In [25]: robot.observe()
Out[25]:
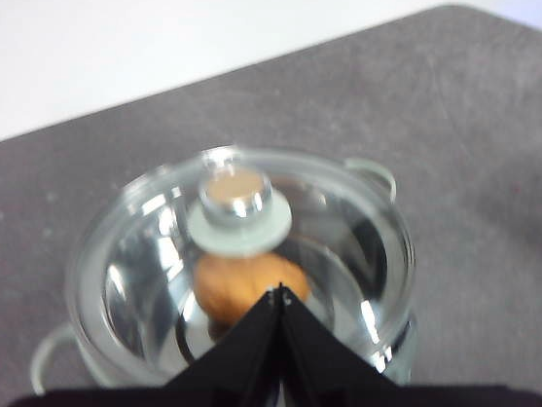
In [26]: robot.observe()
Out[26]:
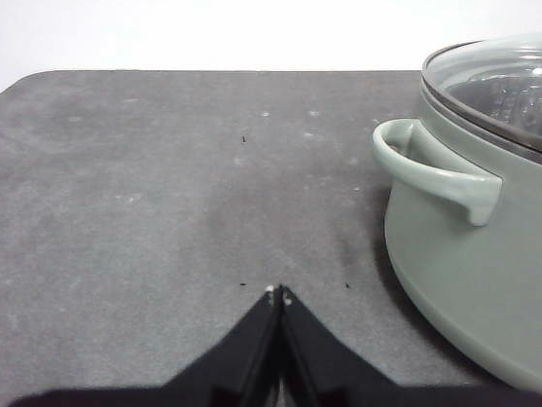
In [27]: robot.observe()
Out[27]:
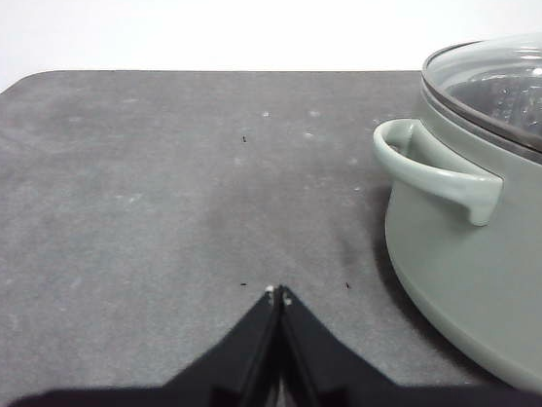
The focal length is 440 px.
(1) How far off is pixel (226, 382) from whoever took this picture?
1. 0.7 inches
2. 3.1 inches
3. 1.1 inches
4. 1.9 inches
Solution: 2
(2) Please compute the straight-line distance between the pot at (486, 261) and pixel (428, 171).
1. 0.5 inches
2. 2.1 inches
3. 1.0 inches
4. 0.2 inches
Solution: 2
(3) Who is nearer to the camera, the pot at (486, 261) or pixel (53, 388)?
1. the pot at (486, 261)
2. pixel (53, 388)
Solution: 1
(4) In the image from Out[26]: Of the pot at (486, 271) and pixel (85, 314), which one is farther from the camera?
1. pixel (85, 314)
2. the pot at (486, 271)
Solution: 1
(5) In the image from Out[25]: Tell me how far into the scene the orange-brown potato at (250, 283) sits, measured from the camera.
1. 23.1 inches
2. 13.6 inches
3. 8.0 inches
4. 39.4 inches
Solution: 2
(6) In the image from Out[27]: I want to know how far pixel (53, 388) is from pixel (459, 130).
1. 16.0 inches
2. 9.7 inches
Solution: 2
